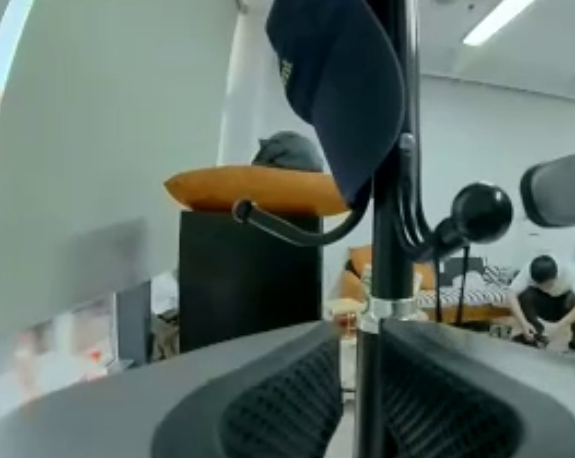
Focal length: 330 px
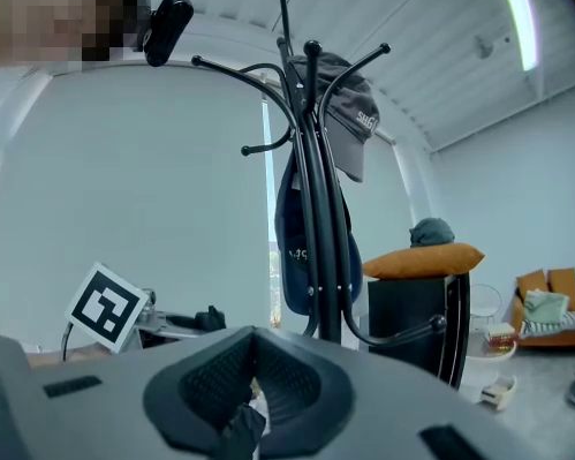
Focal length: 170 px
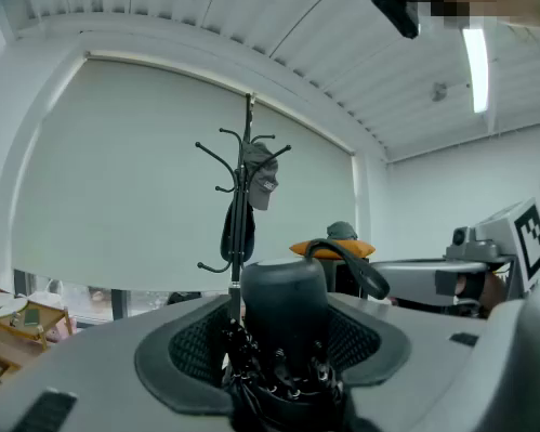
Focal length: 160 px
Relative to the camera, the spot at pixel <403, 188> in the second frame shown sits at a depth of 1.80 m.
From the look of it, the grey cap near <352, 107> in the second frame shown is 0.27 m from the camera.
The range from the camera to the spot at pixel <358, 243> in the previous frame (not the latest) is 1.20 m.
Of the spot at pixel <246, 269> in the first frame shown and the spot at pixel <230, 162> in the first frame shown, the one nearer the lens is the spot at pixel <246, 269> in the first frame shown.
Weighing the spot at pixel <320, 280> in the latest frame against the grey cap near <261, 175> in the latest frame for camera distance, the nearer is the spot at pixel <320, 280> in the latest frame.
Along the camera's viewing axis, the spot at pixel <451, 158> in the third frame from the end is 3.11 m out.
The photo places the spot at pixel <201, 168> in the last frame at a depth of 1.15 m.
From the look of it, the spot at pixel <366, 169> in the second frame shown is 1.49 m from the camera.
